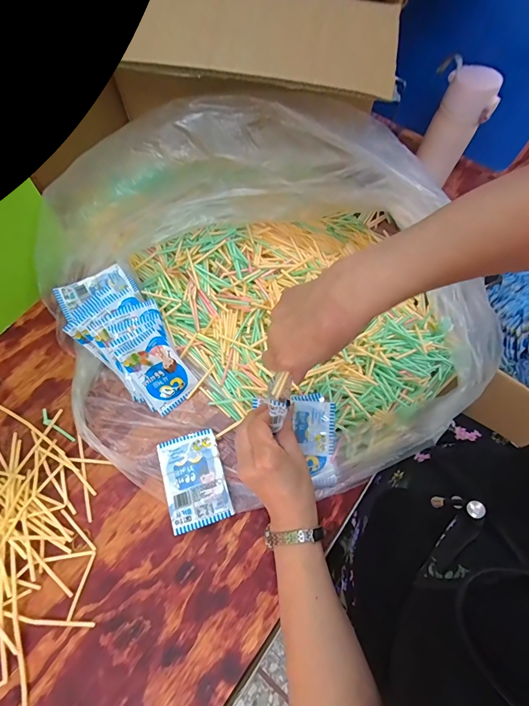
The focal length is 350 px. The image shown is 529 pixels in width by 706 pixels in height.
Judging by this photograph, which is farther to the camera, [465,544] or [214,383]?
[214,383]

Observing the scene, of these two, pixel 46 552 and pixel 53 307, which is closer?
pixel 46 552

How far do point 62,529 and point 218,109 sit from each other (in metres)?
0.523

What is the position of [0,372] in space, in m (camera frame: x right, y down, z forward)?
(-0.367, 0.026, 0.482)

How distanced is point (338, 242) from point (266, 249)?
0.132m

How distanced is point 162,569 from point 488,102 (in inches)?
29.41

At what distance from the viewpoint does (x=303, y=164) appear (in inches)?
18.30

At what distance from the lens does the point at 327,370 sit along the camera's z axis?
451mm

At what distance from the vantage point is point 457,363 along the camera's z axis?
481mm

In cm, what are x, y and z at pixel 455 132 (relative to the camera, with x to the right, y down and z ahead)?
(31.0, -35.7, 56.4)

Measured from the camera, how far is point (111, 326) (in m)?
0.462

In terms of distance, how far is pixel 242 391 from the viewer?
1.540 feet

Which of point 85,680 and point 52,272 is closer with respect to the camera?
point 85,680

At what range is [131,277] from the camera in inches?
20.06

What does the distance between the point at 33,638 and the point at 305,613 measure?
0.292 m

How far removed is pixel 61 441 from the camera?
17.42 inches

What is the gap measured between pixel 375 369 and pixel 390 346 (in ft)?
0.116

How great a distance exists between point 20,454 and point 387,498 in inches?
17.43

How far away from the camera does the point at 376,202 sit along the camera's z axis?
1.698 ft

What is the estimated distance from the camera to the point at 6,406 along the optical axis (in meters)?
0.463

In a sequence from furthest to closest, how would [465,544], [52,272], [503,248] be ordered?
[52,272] → [503,248] → [465,544]

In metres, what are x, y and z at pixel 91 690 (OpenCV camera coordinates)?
(-0.175, 0.342, 0.352)

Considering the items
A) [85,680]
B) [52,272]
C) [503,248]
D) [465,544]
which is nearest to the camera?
[465,544]
